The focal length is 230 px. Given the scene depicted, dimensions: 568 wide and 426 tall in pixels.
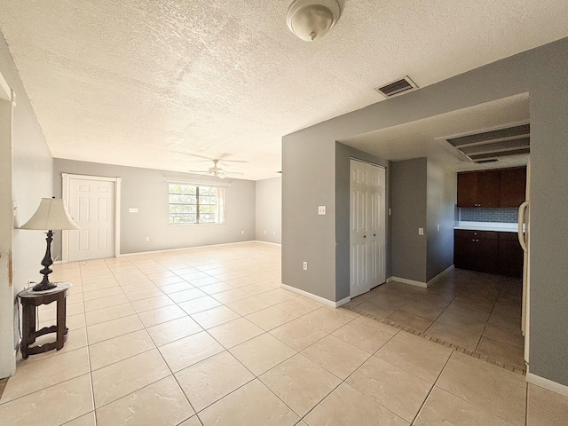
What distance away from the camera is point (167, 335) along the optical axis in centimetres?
235

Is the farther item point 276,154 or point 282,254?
point 276,154

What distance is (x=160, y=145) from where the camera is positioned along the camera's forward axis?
434cm

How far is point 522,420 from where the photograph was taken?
55.3 inches

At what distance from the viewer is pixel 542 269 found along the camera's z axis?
5.52ft

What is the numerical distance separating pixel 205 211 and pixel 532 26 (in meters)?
7.82

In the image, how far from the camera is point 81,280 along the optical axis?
4.14 m

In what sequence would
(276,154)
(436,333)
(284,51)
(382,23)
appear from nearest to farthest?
1. (382,23)
2. (284,51)
3. (436,333)
4. (276,154)

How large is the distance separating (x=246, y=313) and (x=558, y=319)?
2731 millimetres

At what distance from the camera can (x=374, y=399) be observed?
1560mm

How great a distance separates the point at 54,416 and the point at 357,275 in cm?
324

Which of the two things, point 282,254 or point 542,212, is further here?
point 282,254

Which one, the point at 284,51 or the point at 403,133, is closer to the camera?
the point at 284,51

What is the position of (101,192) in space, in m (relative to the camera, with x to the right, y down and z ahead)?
(-4.71, -0.54, 5.98)

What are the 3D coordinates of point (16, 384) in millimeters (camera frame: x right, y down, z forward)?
(-1931, 1240, 1670)

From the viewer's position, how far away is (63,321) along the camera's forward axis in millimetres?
2127

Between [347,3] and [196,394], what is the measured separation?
8.69ft

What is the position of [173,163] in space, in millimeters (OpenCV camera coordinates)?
(-2860, -1275, 5988)

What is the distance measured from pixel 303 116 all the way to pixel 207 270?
365 centimetres

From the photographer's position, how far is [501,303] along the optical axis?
124 inches

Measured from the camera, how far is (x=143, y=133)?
3.65 meters

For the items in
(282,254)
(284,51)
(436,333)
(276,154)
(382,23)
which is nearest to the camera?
(382,23)

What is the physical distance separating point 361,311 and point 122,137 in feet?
14.8
